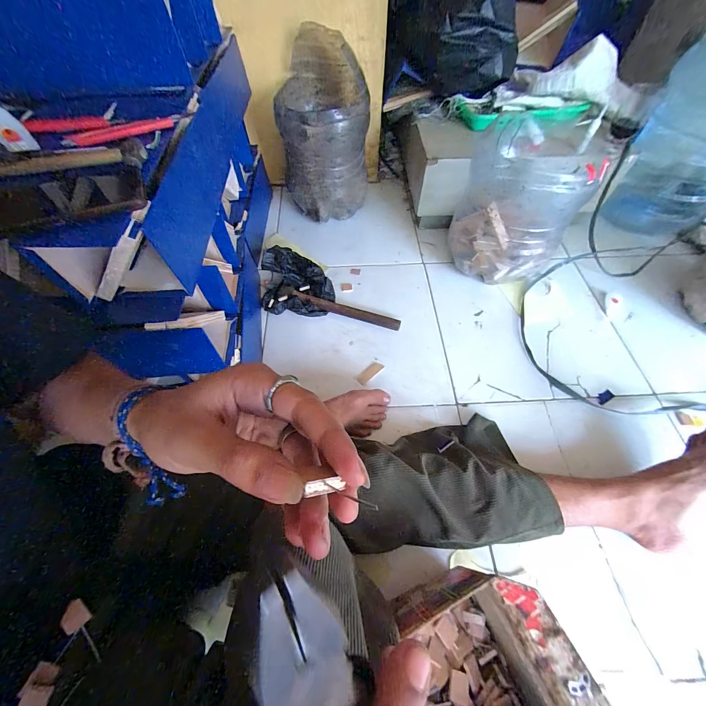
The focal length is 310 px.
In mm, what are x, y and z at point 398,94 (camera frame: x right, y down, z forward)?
(121, -690, 821)

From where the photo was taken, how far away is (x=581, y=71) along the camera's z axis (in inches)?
27.02

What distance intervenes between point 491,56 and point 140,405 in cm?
99.3

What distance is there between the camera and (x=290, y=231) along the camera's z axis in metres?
0.902

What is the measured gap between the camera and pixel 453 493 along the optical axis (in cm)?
45.6

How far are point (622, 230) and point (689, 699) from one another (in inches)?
37.88

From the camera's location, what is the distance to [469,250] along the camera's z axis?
0.727 m

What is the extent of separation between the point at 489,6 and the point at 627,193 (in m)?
0.596

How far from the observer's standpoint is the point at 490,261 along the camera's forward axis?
0.693m

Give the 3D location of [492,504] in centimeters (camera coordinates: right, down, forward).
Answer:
(20.4, 22.2, 44.8)

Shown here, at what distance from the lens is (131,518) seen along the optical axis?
35.2cm

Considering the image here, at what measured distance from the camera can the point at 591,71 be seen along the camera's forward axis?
27.07 inches

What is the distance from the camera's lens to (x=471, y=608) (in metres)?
0.370

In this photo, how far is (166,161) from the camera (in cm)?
42.2

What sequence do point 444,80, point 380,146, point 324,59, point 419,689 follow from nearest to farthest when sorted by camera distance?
1. point 419,689
2. point 324,59
3. point 444,80
4. point 380,146

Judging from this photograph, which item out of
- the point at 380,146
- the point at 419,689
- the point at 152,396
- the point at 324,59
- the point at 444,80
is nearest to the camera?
the point at 419,689

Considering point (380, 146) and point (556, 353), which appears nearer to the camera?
point (556, 353)

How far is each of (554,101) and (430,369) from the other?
2.366 feet

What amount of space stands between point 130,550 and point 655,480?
0.701 metres

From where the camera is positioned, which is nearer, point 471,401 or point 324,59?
point 471,401

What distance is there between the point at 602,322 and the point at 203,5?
100.1cm

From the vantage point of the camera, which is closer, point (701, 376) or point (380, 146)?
point (701, 376)

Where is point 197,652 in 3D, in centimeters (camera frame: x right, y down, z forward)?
(-15.9, 30.6, 31.4)
